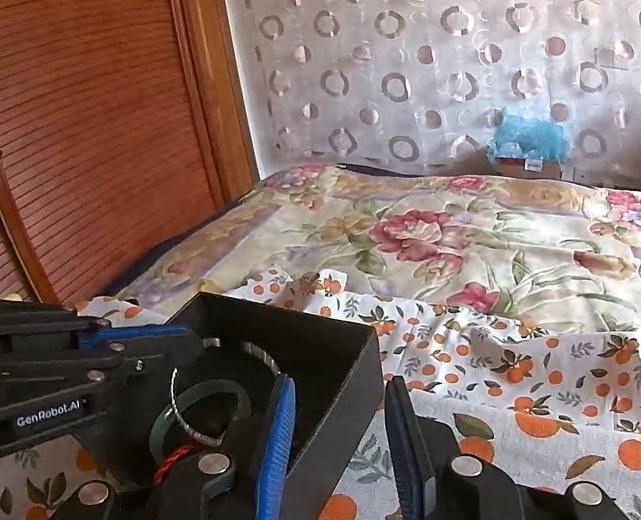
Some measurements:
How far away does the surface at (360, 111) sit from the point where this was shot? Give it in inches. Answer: 76.4 in
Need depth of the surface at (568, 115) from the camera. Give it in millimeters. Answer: 1497 mm
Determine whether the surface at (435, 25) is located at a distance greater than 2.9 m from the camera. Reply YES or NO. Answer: NO
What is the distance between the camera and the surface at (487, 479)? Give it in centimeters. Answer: 6.4 cm
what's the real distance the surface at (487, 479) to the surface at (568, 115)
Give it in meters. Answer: 1.940 m
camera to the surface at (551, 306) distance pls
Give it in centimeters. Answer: 65.7 cm
